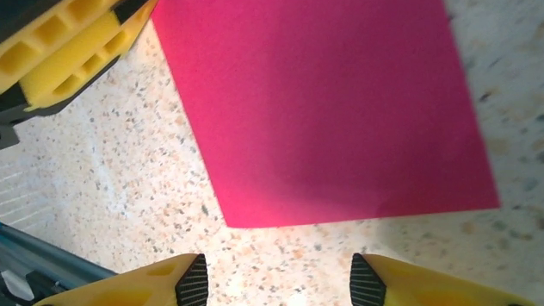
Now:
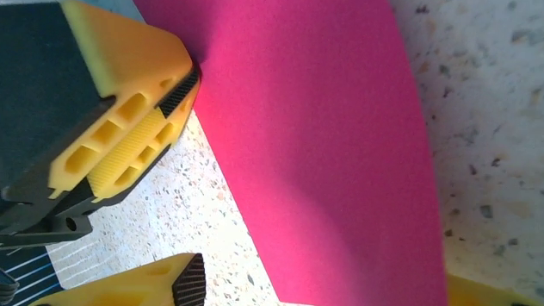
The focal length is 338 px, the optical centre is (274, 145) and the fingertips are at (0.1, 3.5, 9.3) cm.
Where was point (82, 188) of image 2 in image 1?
[13, 93]
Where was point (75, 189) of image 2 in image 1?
[5, 93]
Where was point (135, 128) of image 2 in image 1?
[85, 31]
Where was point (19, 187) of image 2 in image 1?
out of view
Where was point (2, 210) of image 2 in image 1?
out of view
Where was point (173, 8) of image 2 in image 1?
out of view
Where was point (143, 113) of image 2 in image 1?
[96, 14]
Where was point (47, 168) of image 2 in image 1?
out of view
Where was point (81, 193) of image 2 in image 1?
[12, 99]
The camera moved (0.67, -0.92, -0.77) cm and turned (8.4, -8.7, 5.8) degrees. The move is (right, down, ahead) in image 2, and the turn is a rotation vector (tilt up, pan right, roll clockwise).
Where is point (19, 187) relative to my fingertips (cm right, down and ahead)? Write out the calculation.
In image 1: out of view, so can't triangulate
Estimated depth ≈ 9.0 cm
Right of the camera = (x − centre x) × depth ÷ focal length = (19 − 274) × 9.0 ÷ 338 = -6.8 cm
Down from the camera = (y − centre y) × depth ÷ focal length = (187 − 145) × 9.0 ÷ 338 = 1.1 cm
From the fingertips = (right, down, depth) − fingertips = (-6.8, 1.1, 9.0) − (0.1, 3.5, 9.3) = (-6.9, -2.4, -0.3) cm
Is that point where the fingertips would close? no
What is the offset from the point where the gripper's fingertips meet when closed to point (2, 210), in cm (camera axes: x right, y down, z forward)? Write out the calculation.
In image 1: out of view, so can't triangulate
Estimated depth ≈ 9.2 cm
Right of the camera = (x − centre x) × depth ÷ focal length = (2 − 274) × 9.2 ÷ 338 = -7.4 cm
Down from the camera = (y − centre y) × depth ÷ focal length = (210 − 145) × 9.2 ÷ 338 = 1.8 cm
From the fingertips = (right, down, depth) − fingertips = (-7.4, 1.8, 9.2) − (0.1, 3.5, 9.3) = (-7.5, -1.7, -0.1) cm
Is that point where the fingertips would close? no
